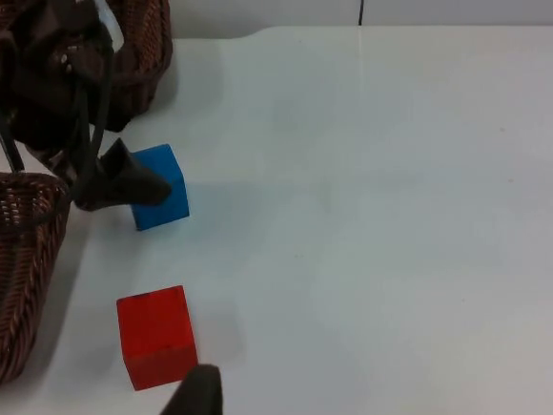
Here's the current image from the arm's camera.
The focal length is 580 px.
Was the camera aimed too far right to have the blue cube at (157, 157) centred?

Yes.

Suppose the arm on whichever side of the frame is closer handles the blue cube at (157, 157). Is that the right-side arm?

No.

